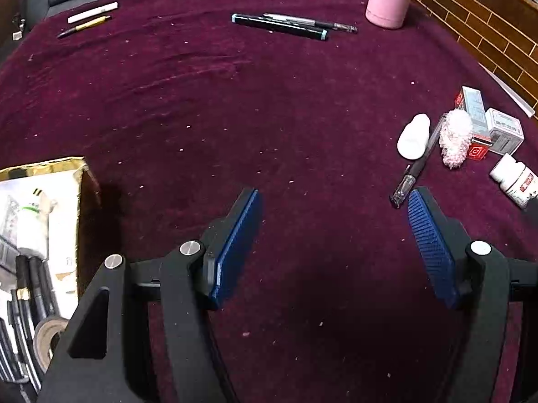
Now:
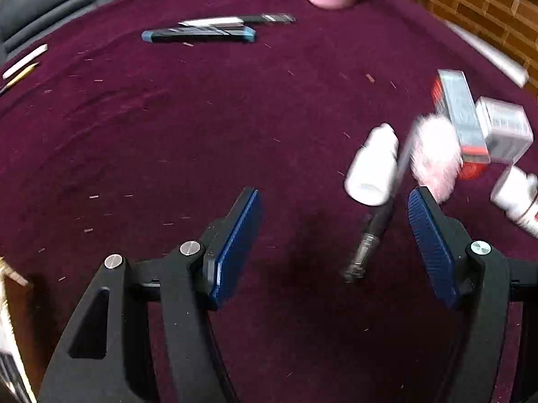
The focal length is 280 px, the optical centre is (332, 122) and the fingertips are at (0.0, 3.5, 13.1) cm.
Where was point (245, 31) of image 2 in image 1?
[319, 30]
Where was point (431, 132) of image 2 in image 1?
[454, 117]
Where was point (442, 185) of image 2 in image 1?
[459, 152]
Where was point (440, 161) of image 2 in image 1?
[459, 135]
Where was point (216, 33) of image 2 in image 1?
[295, 27]
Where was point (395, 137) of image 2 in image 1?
[429, 122]
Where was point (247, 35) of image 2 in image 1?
[321, 34]
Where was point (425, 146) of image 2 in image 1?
[450, 125]
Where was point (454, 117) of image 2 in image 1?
[469, 113]
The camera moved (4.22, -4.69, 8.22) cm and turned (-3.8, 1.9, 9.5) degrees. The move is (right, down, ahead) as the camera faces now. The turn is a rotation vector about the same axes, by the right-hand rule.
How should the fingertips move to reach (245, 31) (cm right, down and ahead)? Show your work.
Match in image 1: (319, 30)
Lens distortion: too large to triangulate
Depth by eye ≈ 28.9 cm
Right of the camera ≈ -9.8 cm
Down from the camera ≈ -10.2 cm
Offset = (right, down, depth) - fingertips = (-9.8, -10.2, 28.9) - (0.0, 3.5, 13.1) = (-9.8, -13.7, 15.8) cm
Between the fingers? no
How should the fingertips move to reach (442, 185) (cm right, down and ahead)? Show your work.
Match in image 1: (459, 152)
Lens distortion: small
Without the rotation = (459, 152) rotated by (3.8, -1.9, -9.5) degrees = (449, 113)
Disparity in y = 113 - 185 = -72 px
Pixels from centre = 113 - 122 = -9 px
Depth = (focal length · move down - pixels from centre · move ahead) / disparity = (280 · (-4.69) - (-9) · 8.22) / (-72) = (-1313.2 - (-73.98)) / (-72) = -1239.22 / (-72) = 17.2 cm
Right of the camera ≈ 7.2 cm
Down from the camera ≈ 4.1 cm
Offset = (right, down, depth) - fingertips = (7.2, 4.1, 17.2) - (0.0, 3.5, 13.1) = (7.2, 0.6, 4.1) cm
Between the fingers? no
